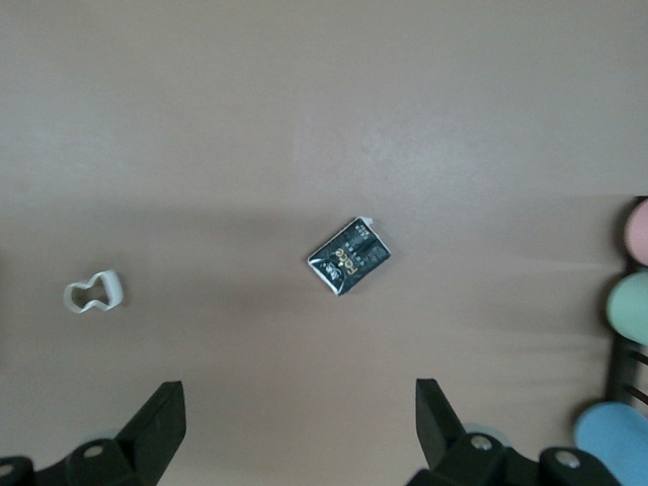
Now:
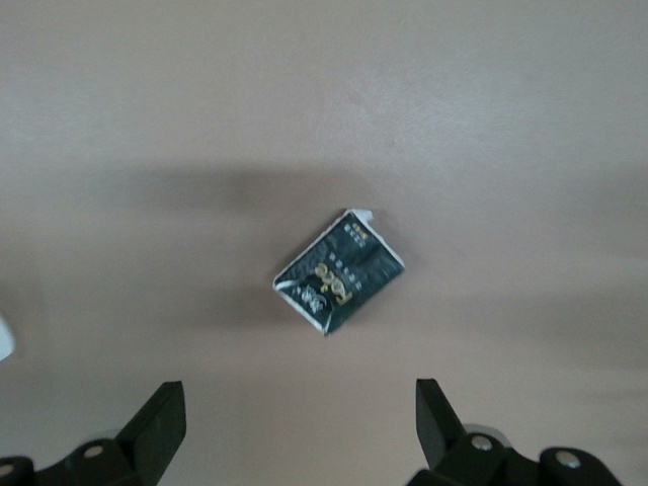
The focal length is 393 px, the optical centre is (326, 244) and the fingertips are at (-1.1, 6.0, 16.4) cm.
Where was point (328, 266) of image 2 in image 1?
[344, 250]
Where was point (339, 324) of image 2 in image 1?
[349, 288]
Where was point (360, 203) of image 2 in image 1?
[365, 213]
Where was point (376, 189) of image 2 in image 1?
[375, 206]
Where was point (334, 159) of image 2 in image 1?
[350, 186]
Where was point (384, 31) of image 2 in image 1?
[385, 112]
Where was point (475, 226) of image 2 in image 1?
[436, 232]
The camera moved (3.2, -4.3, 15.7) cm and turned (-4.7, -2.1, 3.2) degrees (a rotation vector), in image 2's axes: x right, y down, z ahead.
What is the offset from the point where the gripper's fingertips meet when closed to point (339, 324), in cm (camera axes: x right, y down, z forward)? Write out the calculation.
Same point in image 1: (349, 288)
Lens distortion: small
Without the rotation = (349, 288) rotated by (4.7, 2.1, -3.2) degrees = (365, 254)
Parallax in y = 254 - 324 = -70 px
Pixels from centre = 254 - 244 = 10 px
Depth = (focal length · move down - pixels from centre · move ahead) / parallax = (393 · (-4.3) - 10 · 15.7) / (-70) = (-1689.9 - 157) / (-70) = -1846.9 / (-70) = 26.4 cm
Right of the camera = (x - centre x) · depth / focal length = (339 - 326) · 26.4 / 393 = 0.9 cm
Down from the camera = (y - centre y) · depth / focal length = (324 - 244) · 26.4 / 393 = 5.4 cm
From the fingertips = (right, down, depth) - fingertips = (0.9, 5.4, 26.4) - (-1.1, 6.0, 16.4) = (2.0, -0.6, 10.0) cm
Would the fingertips close on that exact spot? no
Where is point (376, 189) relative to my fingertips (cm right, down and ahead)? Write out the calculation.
Same point in image 1: (375, 206)
Lens distortion: small
Without the rotation = (375, 206) rotated by (4.7, 2.1, -3.2) degrees = (387, 170)
Parallax in y = 170 - 189 = -19 px
Pixels from centre = 170 - 244 = -74 px
Depth = (focal length · move down - pixels from centre · move ahead) / parallax = (393 · (-4.3) - (-74) · 15.7) / (-19) = (-1689.9 - (-1161.8)) / (-19) = -528.1 / (-19) = 27.8 cm
Right of the camera = (x - centre x) · depth / focal length = (376 - 326) · 27.8 / 393 = 3.5 cm
Down from the camera = (y - centre y) · depth / focal length = (189 - 244) · 27.8 / 393 = -3.9 cm
From the fingertips = (right, down, depth) - fingertips = (3.5, -3.9, 27.8) - (-1.1, 6.0, 16.4) = (4.6, -9.9, 11.4) cm
Would the fingertips close on that exact spot? no
